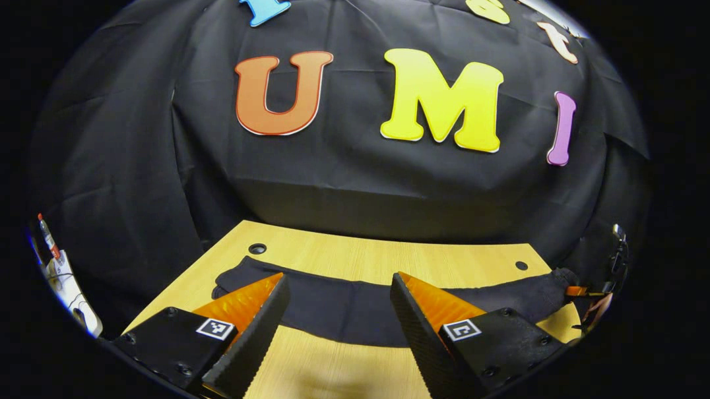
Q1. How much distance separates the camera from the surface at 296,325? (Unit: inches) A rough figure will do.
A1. roughly 13 inches

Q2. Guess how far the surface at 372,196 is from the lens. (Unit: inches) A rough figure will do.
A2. roughly 23 inches

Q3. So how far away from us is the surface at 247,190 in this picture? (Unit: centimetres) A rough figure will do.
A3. roughly 63 centimetres

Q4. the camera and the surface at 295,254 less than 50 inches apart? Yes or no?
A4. yes

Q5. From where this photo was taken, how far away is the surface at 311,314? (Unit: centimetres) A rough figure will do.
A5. roughly 35 centimetres

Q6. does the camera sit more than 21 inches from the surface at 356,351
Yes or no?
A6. no

